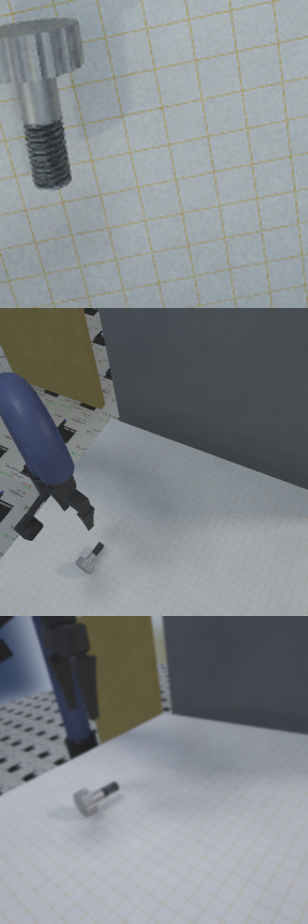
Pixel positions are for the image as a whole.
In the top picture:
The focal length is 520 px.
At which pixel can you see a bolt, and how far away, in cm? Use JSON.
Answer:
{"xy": [36, 97], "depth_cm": 23.7}

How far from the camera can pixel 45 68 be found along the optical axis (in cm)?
22.1

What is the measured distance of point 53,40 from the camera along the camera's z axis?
0.712 feet

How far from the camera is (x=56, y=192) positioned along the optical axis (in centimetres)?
29.3

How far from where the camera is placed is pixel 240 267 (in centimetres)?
32.4

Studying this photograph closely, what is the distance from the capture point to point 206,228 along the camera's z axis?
0.312m

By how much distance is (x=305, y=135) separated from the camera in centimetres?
29.5

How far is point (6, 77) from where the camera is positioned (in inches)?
8.65
